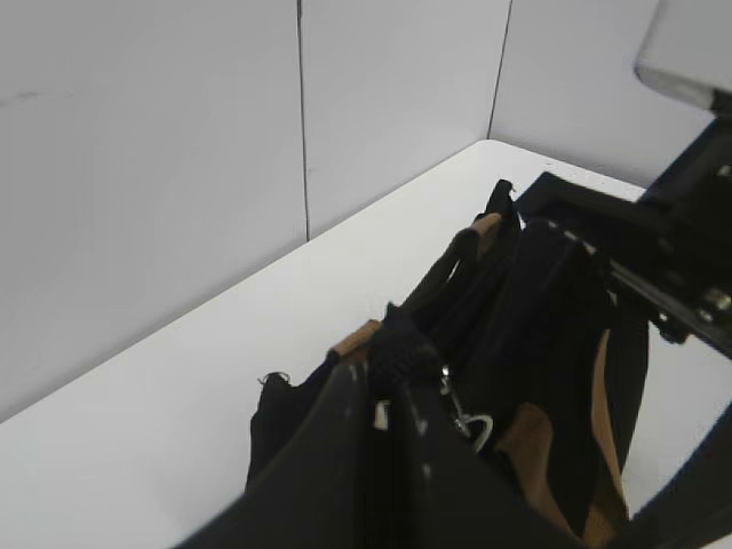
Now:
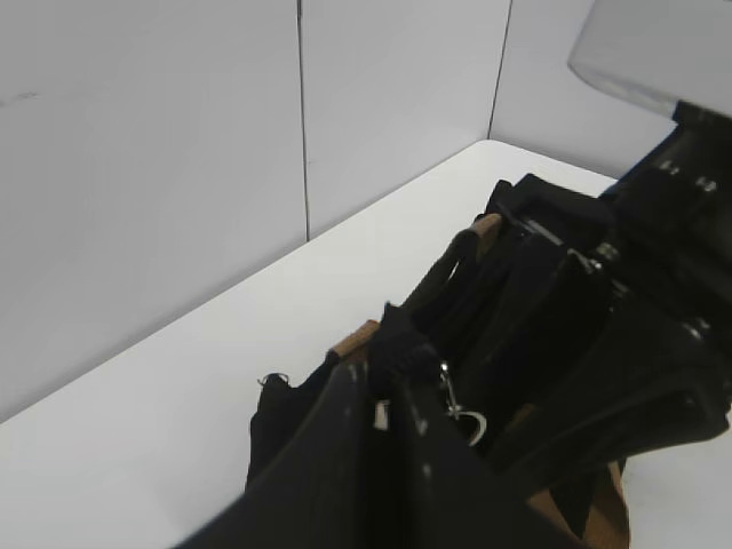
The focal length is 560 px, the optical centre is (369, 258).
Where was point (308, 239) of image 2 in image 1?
[307, 239]
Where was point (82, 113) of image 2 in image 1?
[81, 113]
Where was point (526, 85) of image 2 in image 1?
[526, 85]
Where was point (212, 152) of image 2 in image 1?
[211, 152]
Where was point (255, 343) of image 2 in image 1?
[255, 343]
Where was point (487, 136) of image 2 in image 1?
[487, 136]
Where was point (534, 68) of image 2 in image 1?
[534, 67]
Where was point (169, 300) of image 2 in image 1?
[169, 300]
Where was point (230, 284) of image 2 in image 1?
[230, 284]
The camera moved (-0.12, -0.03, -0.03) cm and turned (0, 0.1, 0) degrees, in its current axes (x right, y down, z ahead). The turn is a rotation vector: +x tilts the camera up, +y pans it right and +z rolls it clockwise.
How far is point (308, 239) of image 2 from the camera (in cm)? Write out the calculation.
In image 1: (307, 239)
Lens distortion: small
With the camera's turn undone = (307, 239) rotated by (0, -0.1, 0) degrees = (306, 239)
Parallax in x = 306 − 308 = -2 px, too small to triangulate
Depth ≈ 64.4 cm
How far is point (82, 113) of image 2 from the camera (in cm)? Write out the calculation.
In image 1: (81, 113)
Lens distortion: small
With the camera's turn undone = (81, 113) rotated by (0, -0.1, 0) degrees = (80, 113)
Parallax in x = 80 − 82 = -2 px, too small to triangulate
Depth ≈ 38.6 cm
